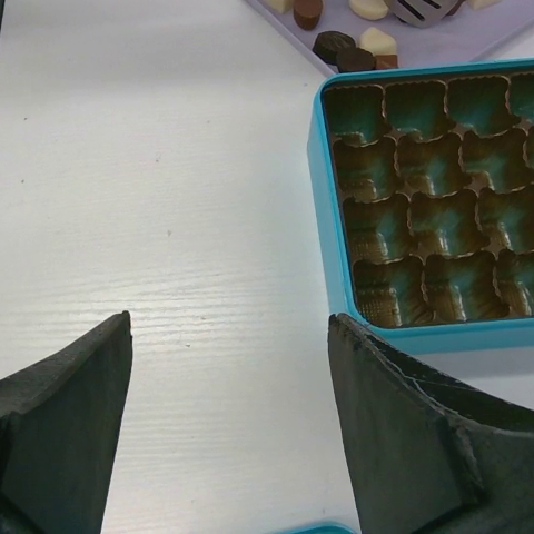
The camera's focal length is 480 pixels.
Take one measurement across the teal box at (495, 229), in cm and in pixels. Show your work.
Physical span ≈ 19.0 cm
Endpoints: (482, 62), (505, 346)
Span in the image = √((505 - 482)² + (346 - 62)²) = 285 px
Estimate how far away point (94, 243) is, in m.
0.353
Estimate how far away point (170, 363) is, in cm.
31.7
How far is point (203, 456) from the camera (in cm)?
29.4
